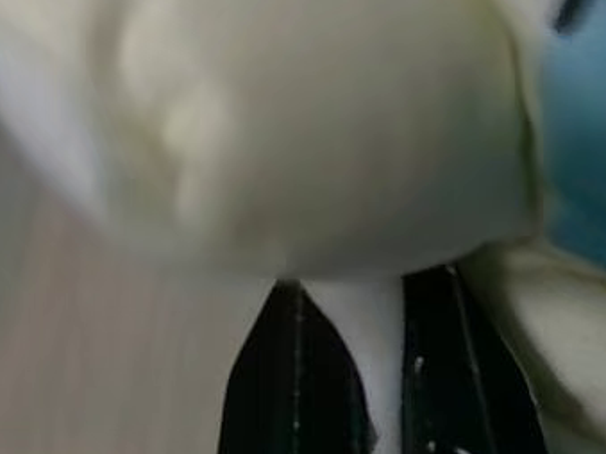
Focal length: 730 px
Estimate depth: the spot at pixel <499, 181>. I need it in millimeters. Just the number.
74

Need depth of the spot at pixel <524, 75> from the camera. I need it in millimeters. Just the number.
69

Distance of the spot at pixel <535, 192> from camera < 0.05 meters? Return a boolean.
false

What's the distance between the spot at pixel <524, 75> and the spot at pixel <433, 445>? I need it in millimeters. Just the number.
36

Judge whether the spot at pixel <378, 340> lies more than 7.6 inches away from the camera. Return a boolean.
false

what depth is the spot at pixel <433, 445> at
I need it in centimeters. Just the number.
7.2

